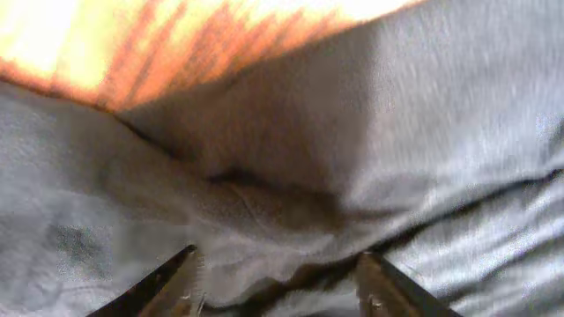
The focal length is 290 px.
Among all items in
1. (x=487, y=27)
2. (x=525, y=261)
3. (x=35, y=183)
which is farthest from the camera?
(x=525, y=261)

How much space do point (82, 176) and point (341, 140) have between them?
10.9cm

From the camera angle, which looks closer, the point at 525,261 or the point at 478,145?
the point at 478,145

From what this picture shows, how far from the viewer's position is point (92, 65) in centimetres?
10.5

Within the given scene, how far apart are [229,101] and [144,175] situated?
4.9cm

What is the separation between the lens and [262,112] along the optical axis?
0.110m

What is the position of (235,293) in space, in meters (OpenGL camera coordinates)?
(-0.026, -0.072, -0.154)

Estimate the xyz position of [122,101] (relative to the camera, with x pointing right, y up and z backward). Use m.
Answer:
(-0.063, 0.023, -0.111)

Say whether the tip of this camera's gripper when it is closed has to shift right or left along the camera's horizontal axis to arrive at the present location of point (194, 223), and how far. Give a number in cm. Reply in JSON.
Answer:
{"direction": "left", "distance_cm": 4.0}

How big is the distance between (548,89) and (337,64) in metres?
0.079

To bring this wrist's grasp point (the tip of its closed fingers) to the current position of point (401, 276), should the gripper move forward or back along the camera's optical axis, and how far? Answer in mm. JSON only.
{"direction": "back", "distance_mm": 23}

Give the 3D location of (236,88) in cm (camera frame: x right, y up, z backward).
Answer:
(-1.8, 2.7, -10.8)

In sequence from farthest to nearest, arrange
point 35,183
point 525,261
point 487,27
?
point 525,261 → point 35,183 → point 487,27

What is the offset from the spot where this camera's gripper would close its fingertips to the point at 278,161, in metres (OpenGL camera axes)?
(-0.001, 0.033, -0.025)

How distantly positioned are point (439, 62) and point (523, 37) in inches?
1.10

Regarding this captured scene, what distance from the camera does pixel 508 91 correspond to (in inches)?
4.14

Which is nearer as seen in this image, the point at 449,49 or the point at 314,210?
the point at 449,49

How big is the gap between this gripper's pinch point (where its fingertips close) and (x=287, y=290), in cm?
7.1

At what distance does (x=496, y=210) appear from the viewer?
128 millimetres

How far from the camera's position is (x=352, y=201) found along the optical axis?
12.6cm

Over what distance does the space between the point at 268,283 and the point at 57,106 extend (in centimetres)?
12.5

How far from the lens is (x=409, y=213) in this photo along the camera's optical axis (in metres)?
0.128

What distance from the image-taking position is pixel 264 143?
0.381 feet

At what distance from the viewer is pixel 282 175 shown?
4.87 inches

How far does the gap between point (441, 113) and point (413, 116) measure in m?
0.010

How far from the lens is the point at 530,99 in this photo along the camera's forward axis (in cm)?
10.6

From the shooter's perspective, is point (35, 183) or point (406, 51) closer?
point (406, 51)
